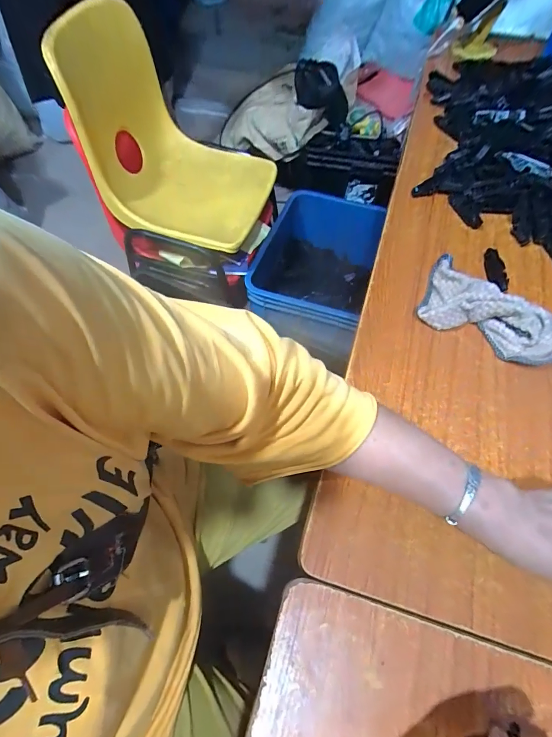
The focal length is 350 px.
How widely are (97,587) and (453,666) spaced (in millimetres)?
296

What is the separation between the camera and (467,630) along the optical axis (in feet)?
0.97

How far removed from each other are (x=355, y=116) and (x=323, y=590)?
4.804 ft

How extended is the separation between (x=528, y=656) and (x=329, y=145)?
144.0 cm

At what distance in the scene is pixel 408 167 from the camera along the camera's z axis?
68.6 cm

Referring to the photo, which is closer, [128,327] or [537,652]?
[128,327]

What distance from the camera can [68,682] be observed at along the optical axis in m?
0.19

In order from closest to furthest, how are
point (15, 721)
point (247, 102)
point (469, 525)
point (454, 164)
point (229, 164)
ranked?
point (15, 721) < point (469, 525) < point (454, 164) < point (229, 164) < point (247, 102)

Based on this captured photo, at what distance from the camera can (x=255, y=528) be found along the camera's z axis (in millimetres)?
463

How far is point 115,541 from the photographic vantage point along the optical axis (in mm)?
233

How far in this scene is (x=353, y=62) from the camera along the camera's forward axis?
1.49 metres

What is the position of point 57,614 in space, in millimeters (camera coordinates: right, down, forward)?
(-130, 146, 189)

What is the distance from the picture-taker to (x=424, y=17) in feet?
5.04

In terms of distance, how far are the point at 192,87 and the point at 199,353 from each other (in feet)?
7.61

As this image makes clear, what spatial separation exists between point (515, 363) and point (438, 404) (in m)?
0.12

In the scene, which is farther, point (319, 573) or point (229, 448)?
point (319, 573)

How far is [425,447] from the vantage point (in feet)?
0.97

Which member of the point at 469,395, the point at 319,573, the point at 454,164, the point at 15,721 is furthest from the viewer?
the point at 454,164

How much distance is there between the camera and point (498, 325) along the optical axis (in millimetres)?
463

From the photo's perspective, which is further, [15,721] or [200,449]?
[200,449]

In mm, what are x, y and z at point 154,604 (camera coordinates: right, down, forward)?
(-104, 202, 277)

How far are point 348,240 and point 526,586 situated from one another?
1.03 m

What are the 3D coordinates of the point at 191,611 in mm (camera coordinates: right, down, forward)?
(-91, 261, 349)
